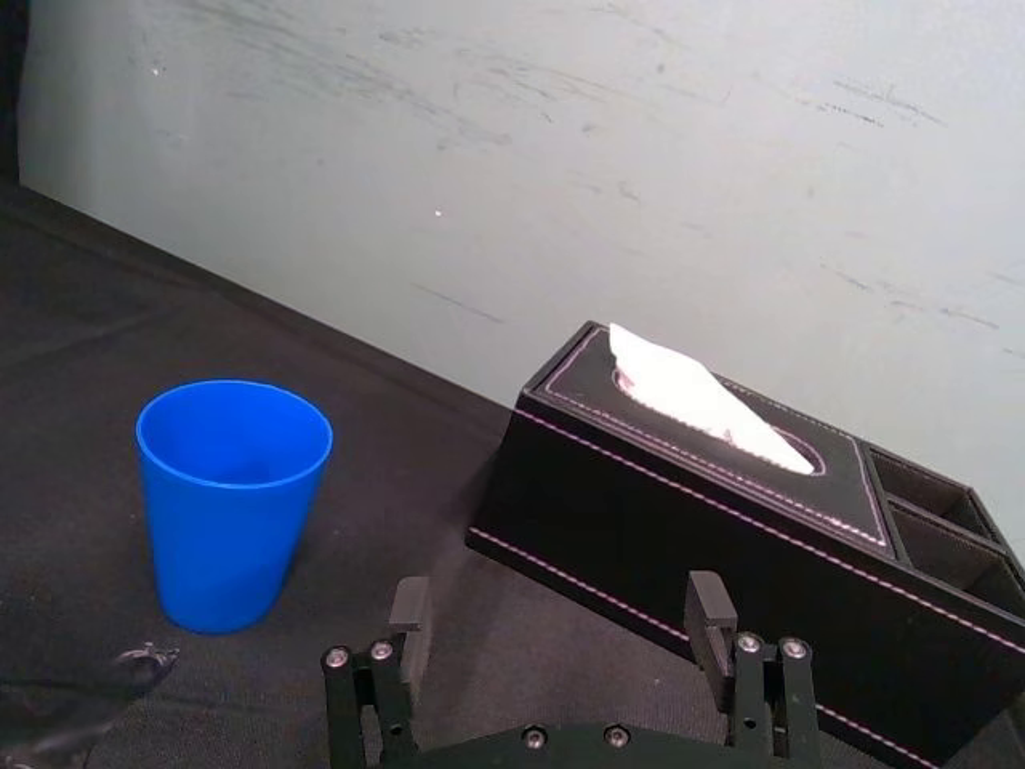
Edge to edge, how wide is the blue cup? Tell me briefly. 6 cm, roughly.
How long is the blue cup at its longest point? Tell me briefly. That's around 9 cm.
